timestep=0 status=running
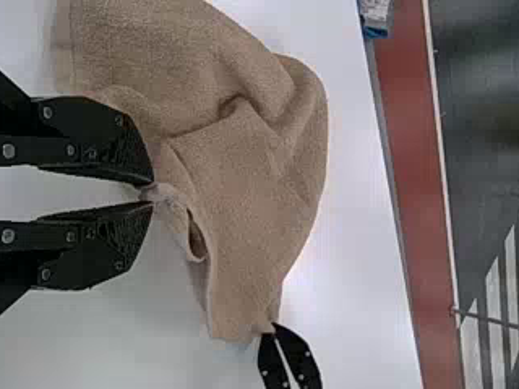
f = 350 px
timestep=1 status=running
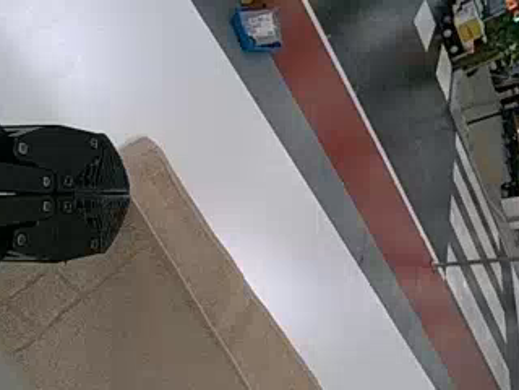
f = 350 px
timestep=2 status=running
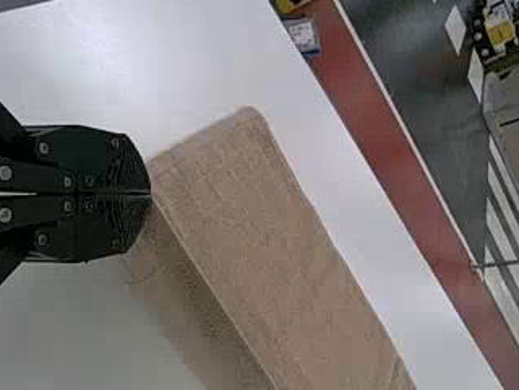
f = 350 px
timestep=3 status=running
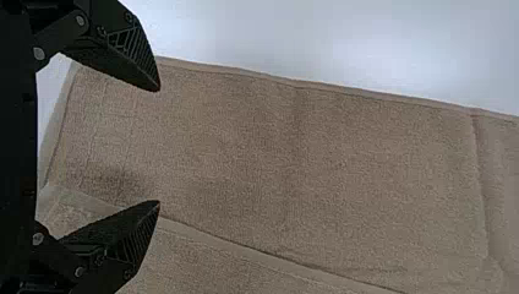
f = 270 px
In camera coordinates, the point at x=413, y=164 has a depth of 10.2 in.
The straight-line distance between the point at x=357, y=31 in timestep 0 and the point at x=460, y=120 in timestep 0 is 127.5 in.
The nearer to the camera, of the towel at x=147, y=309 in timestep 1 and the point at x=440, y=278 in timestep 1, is the towel at x=147, y=309 in timestep 1.
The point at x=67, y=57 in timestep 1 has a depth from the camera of 12.0 in.
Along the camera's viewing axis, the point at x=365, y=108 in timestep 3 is 10.7 in out.
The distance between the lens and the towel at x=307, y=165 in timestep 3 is 9.8 in.
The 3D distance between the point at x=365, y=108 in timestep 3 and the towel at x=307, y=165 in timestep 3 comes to 3.5 in.
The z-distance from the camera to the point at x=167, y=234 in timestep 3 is 8.6 in.
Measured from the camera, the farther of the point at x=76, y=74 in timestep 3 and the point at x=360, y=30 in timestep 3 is the point at x=360, y=30 in timestep 3.
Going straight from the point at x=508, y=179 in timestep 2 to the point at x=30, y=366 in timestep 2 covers 280.9 in.
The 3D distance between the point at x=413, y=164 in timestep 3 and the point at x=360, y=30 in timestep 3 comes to 6.3 in.
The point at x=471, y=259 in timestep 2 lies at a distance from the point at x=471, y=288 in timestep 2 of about 13.4 in.
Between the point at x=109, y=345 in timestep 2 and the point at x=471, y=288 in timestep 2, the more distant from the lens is the point at x=471, y=288 in timestep 2.
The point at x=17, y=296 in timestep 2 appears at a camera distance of 8.8 in.
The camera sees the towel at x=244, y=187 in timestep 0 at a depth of 13.1 in.
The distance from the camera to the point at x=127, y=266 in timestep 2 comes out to 10.9 in.
